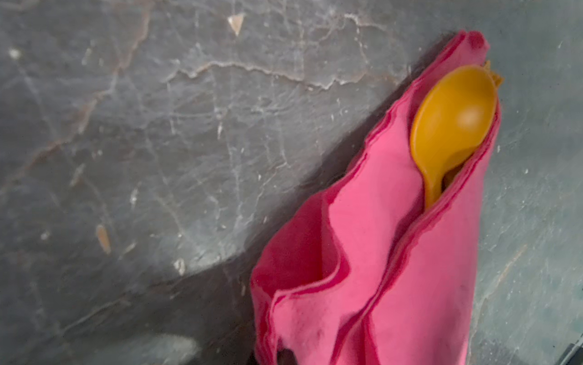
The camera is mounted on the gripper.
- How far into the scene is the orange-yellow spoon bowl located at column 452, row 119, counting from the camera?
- Maybe 13.8 cm.
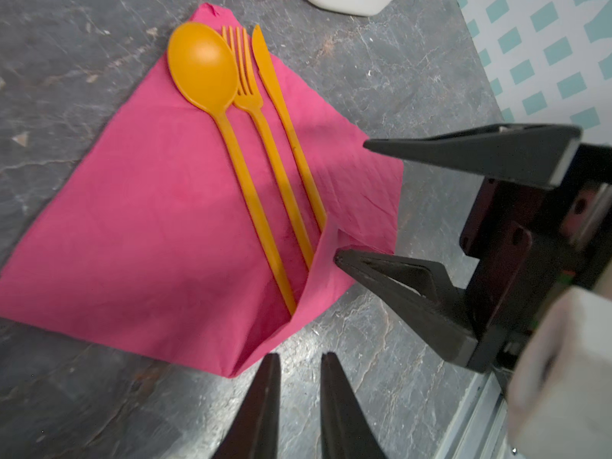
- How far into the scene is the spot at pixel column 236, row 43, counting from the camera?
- Maybe 17.1 cm.
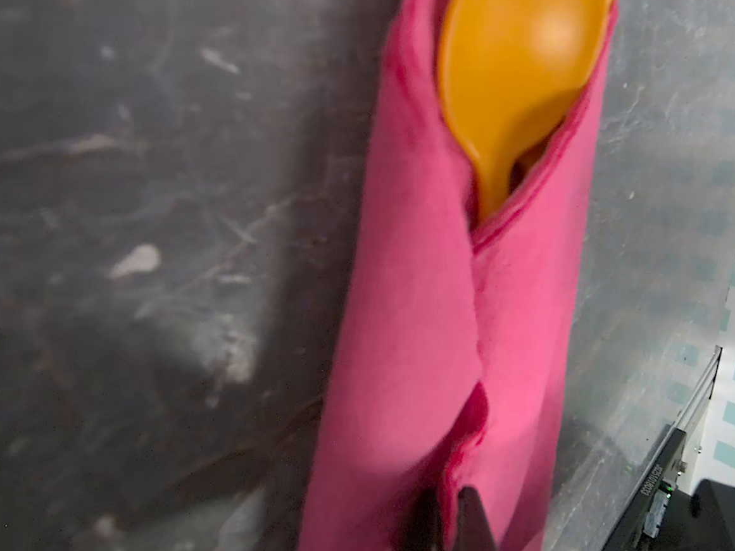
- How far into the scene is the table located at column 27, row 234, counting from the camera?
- Maybe 5.4 cm.
